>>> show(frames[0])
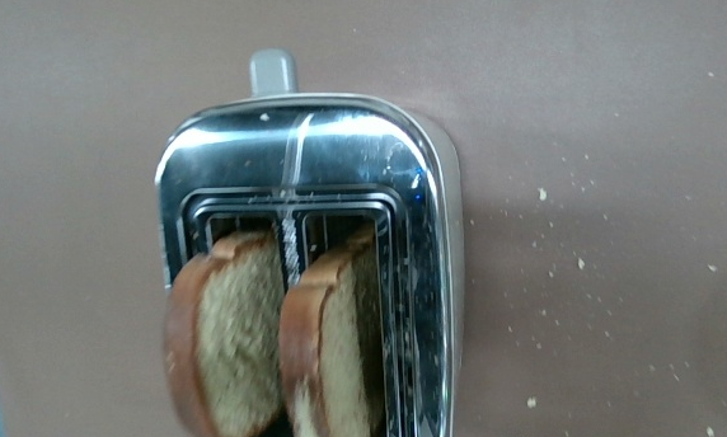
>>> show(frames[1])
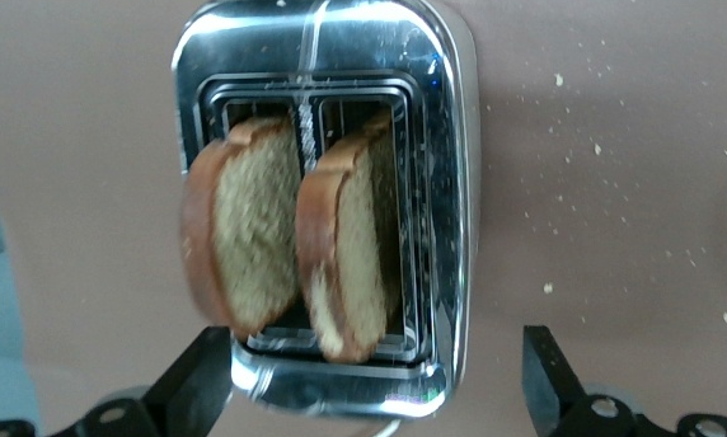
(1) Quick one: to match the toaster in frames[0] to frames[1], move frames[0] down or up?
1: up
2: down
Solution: 1
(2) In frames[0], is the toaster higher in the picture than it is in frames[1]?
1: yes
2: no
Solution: 2
